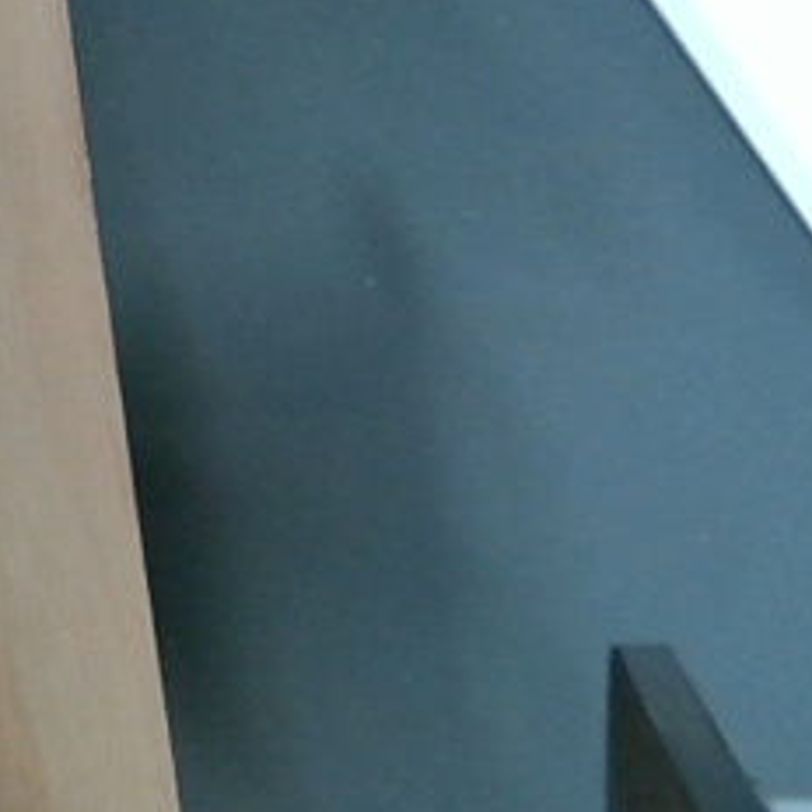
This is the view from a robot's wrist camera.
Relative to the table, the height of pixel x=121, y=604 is 17 centimetres.
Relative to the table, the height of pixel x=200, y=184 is 0 centimetres.
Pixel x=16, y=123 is 17 centimetres above the table.
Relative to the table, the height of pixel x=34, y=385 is 18 centimetres.
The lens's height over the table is 35 centimetres.
